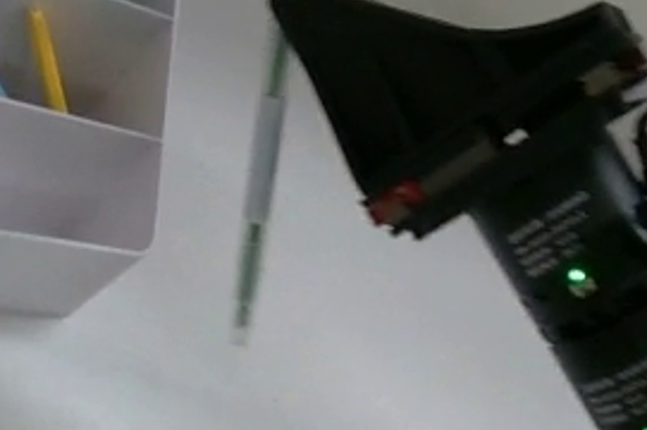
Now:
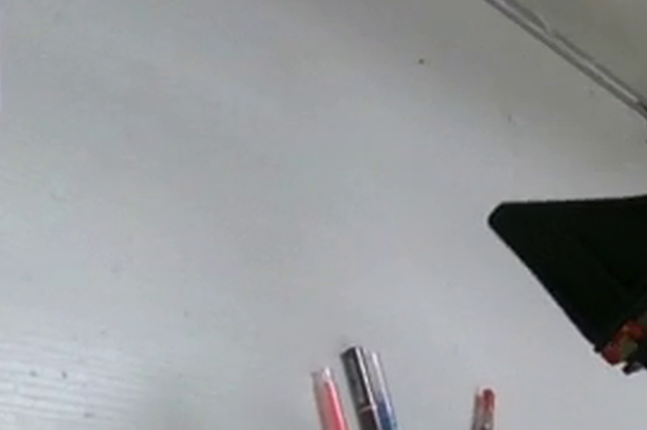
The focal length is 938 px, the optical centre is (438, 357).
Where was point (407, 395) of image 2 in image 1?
out of view
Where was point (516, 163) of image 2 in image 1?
hidden
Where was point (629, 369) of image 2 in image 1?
moved
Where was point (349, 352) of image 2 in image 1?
out of view
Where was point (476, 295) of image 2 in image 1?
[542, 423]
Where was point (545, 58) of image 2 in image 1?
hidden
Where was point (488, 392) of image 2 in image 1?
out of view
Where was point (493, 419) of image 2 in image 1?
out of view
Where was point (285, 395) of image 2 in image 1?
out of view
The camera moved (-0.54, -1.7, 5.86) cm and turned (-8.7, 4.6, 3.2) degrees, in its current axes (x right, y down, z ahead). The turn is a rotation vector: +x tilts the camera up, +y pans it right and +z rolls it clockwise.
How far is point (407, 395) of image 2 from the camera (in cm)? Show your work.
In image 1: out of view, so can't triangulate
Estimated depth ≈ 55.9 cm
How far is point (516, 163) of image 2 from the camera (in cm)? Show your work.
In image 1: hidden, so can't triangulate
Estimated depth ≈ 75.1 cm
